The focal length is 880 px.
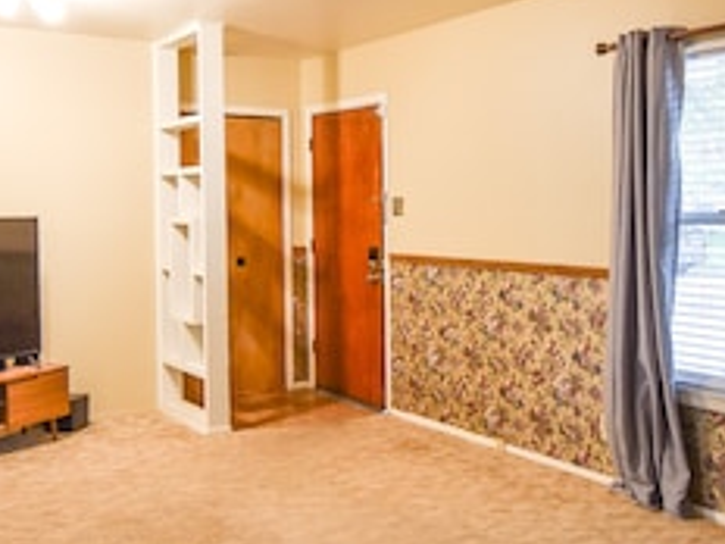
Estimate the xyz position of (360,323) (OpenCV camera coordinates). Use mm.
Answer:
(-13, 338, 6000)

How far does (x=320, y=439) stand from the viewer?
17.0 ft

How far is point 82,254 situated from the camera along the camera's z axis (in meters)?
5.51

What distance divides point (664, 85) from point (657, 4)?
1.45ft

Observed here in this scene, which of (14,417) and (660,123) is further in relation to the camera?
(14,417)

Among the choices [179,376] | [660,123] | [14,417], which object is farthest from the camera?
[179,376]

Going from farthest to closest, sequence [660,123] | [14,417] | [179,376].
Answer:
1. [179,376]
2. [14,417]
3. [660,123]

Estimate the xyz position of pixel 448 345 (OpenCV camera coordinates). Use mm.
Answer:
(513, 428, 5281)

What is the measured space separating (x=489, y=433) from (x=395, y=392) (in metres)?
0.87

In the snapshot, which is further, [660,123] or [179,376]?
[179,376]

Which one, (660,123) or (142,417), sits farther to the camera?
(142,417)

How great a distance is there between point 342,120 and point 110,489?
2.95 meters

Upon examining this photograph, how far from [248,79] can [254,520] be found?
132 inches

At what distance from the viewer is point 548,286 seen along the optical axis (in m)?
4.57

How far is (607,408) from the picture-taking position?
4.10 metres

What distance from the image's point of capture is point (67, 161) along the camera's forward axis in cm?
541

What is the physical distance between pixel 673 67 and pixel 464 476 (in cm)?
221

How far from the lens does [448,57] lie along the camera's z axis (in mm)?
5138

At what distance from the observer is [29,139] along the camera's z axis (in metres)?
5.26

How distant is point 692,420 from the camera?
388 centimetres

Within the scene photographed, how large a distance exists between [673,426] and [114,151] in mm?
3712

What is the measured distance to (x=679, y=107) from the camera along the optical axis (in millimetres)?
3753

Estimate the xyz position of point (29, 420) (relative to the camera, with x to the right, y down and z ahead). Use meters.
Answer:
(-1.86, 0.82, 4.93)
